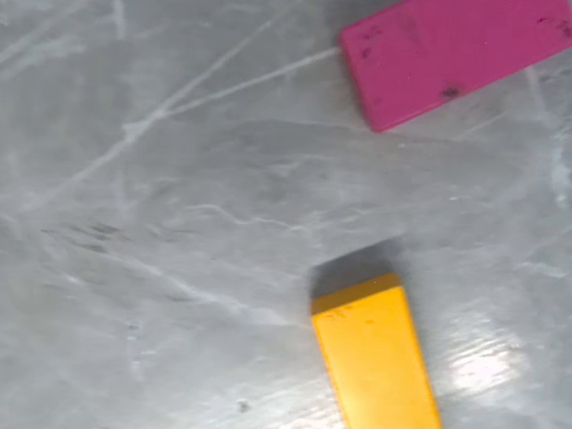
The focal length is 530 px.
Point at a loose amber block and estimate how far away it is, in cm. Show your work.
Position in the image: (380, 386)
Opposite edges: (336, 398), (427, 371)
Span in pixels = √((427 - 336)² + (398 - 371)²) = 95 px
True span ≈ 2.9 cm
Distance from the camera = focal length × true span / span in pixels = 530 × 2.9 / 95 = 16.2 cm
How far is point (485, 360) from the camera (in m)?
0.177
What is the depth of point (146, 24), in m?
0.156
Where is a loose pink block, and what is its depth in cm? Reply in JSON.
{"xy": [461, 31], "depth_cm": 14.4}
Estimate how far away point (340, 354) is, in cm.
16.1
